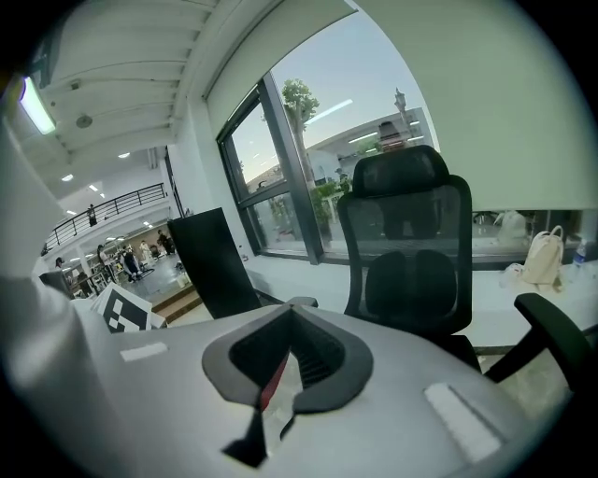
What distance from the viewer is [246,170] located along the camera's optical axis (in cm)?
139.4

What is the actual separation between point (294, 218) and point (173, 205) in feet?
23.439

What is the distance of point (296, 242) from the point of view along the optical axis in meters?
1.385

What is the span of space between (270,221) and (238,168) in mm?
714

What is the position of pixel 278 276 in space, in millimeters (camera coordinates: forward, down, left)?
(1155, 349, 140)

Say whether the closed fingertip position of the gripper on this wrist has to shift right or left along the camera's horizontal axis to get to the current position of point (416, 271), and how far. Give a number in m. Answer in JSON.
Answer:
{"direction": "right", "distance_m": 0.418}

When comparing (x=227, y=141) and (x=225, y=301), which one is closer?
(x=225, y=301)

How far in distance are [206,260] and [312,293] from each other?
2.542ft

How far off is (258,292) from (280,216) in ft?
3.098

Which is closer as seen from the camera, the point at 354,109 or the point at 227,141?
the point at 354,109

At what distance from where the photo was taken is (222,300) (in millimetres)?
959

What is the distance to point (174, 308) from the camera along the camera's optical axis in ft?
4.863

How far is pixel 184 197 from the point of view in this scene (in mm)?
2385

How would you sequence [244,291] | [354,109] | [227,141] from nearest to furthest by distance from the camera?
[354,109], [244,291], [227,141]

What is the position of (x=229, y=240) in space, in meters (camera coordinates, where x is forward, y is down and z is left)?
(1.031, 0.038, 0.510)

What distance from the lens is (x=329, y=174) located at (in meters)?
0.918

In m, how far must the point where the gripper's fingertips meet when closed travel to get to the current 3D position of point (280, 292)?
1.205

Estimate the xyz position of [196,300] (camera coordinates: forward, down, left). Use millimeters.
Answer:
(1634, 906, 1379)

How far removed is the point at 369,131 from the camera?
24.63 inches

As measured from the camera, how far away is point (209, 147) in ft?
4.501

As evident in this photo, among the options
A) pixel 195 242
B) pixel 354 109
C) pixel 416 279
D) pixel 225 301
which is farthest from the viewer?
pixel 225 301

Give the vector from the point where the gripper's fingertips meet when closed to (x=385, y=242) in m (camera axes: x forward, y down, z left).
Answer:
(0.363, -0.028, -0.339)

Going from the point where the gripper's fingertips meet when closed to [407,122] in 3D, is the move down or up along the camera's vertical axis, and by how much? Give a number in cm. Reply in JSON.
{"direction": "up", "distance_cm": 60.9}

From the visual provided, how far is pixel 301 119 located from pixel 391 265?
106.9 cm

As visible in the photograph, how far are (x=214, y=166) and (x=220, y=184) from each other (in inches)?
9.07

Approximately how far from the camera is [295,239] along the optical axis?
1.376m

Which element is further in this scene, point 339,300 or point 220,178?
point 220,178
